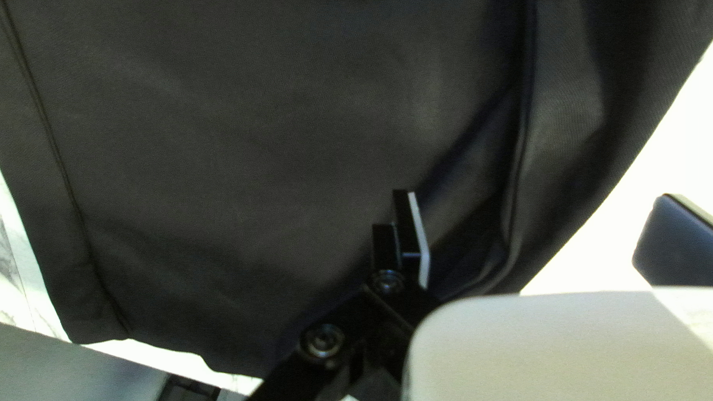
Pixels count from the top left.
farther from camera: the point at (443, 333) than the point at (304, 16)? Nope
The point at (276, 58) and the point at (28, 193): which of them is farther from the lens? The point at (28, 193)
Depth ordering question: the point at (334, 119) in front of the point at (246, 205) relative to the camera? Yep
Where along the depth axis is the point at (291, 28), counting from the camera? 16.3 centimeters
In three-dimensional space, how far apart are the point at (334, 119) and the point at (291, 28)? 4.3 centimeters
